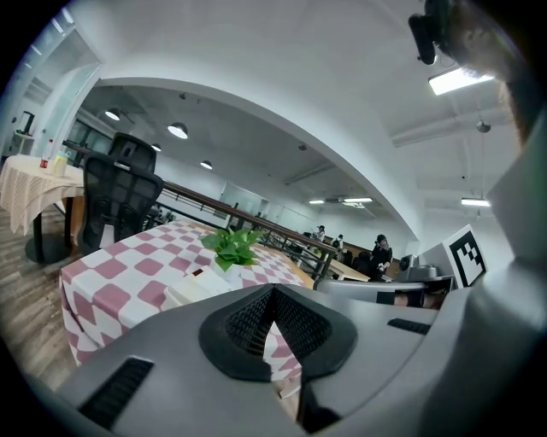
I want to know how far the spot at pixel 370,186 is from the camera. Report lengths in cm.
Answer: 171.9 centimeters.
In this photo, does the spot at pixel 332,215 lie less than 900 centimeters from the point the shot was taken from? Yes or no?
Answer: Yes.
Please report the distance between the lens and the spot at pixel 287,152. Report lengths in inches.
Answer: 148.5 inches.
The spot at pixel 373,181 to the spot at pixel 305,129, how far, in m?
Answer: 1.305 meters.
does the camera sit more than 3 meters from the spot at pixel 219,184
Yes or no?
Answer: Yes.
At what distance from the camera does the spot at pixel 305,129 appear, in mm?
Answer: 1294 millimeters.
